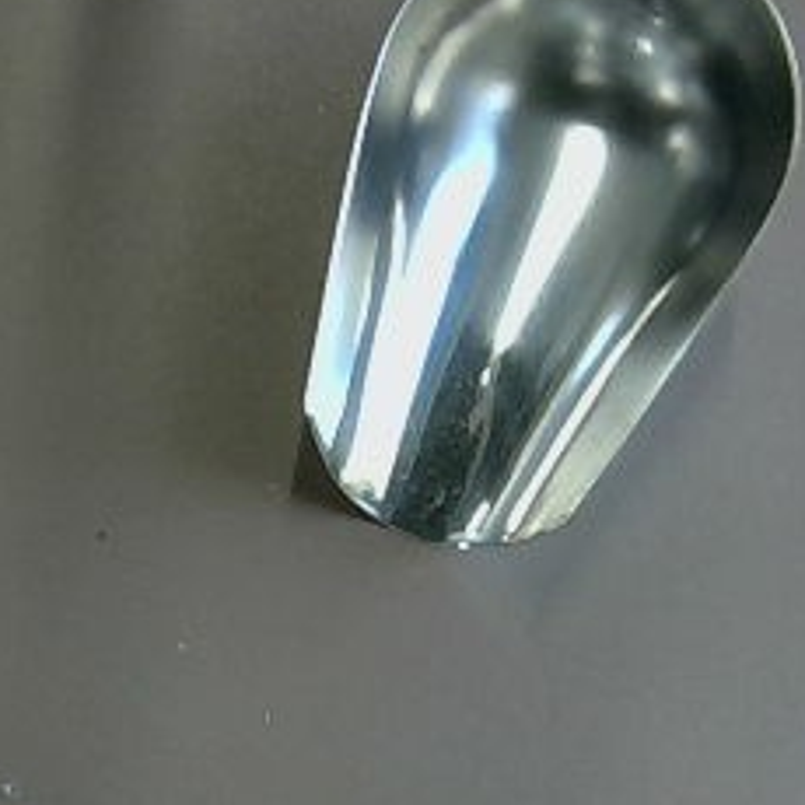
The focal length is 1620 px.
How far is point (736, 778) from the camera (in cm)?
38.6
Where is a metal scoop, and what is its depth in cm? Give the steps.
Location: (579, 127)
Edges: (372, 81), (775, 196)
Size in the image = sqrt((775 - 372)^2 + (196 - 81)^2) = 419 px
Physical size: about 9.6 cm
Depth = focal length * physical size / size in the image = 1620 * 9.6 / 419 = 37.1 cm
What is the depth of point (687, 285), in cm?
37.6
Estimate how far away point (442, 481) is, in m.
0.38
